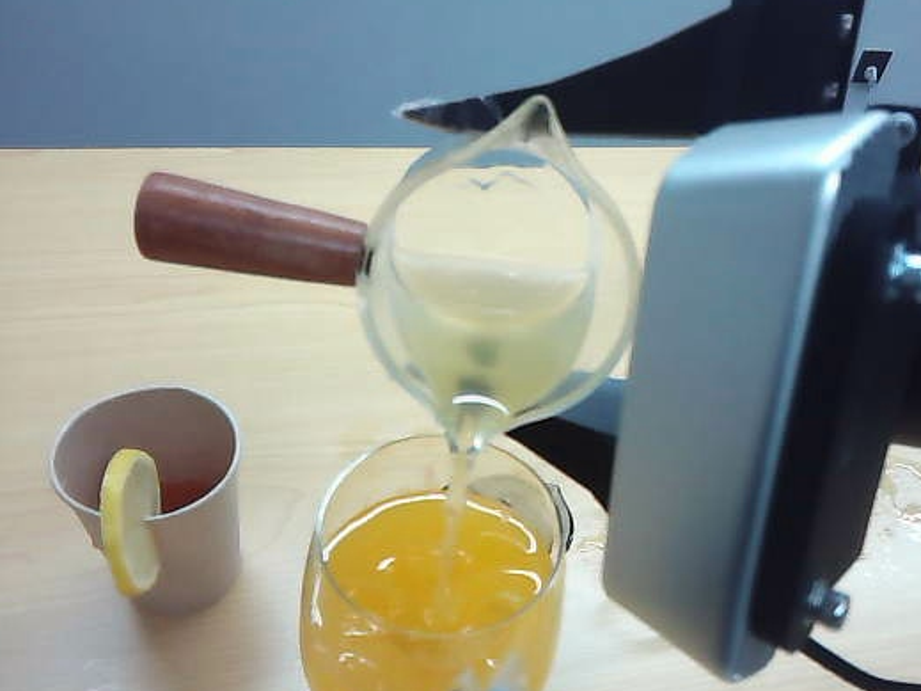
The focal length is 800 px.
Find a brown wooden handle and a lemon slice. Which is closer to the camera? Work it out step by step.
Brown wooden handle: pixel (245, 231), depth ~ 16.8 cm
Lemon slice: pixel (132, 524), depth ~ 30.6 cm
Compare the depths: 16.8 < 30.6
Closer to the camera: brown wooden handle
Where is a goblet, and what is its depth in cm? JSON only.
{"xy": [435, 619], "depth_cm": 21.9}
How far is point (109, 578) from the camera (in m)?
0.397
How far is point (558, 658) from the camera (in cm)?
40.4
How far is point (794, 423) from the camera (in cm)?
9.8
